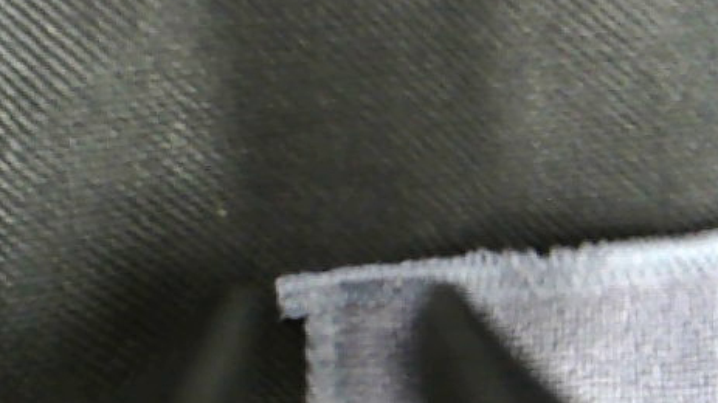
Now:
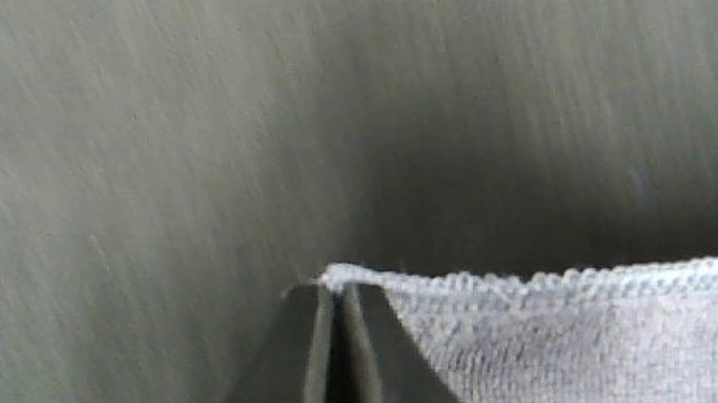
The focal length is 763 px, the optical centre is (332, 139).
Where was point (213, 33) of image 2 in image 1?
out of view
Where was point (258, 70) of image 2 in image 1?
out of view
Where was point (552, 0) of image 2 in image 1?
out of view
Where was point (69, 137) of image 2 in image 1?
out of view
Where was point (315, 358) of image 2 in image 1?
on the gripper
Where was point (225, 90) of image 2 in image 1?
out of view
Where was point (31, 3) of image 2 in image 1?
out of view
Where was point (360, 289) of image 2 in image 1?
on the gripper
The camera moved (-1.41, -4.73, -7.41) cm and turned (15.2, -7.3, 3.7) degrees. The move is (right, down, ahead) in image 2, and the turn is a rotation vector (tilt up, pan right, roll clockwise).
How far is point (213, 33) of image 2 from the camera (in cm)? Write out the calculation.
Same point in image 1: out of view, so can't triangulate
Estimated depth ≈ 21.8 cm
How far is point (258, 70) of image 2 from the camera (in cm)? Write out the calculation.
Same point in image 1: out of view, so can't triangulate
Estimated depth ≈ 21.5 cm
